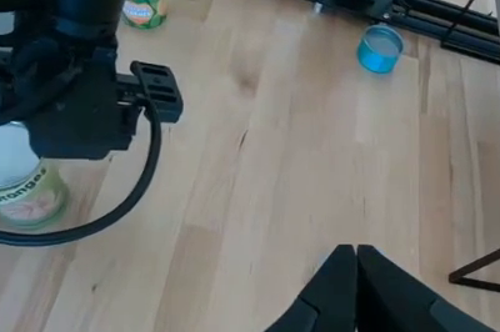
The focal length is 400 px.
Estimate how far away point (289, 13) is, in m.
0.62
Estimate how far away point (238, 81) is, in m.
0.54
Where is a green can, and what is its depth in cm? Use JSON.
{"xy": [15, 182], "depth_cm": 32.5}
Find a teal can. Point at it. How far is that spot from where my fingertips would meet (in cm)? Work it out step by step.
Where the fingertips would meet: pixel (344, 263), depth ~ 10.9 cm
Teal can: pixel (380, 48), depth ~ 59.3 cm
Ahead = object depth - fingertip depth = 59.3 - 10.9 = 48.4 cm
Right of the fingertips ~ 10.0 cm
Down from the fingertips ~ -23.7 cm
Total distance = sqrt(ahead**2 + right**2 + down**2) = sqrt(48.4**2 + 10.0**2 + (-23.7)**2) = 54.8 cm
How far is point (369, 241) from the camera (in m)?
0.49
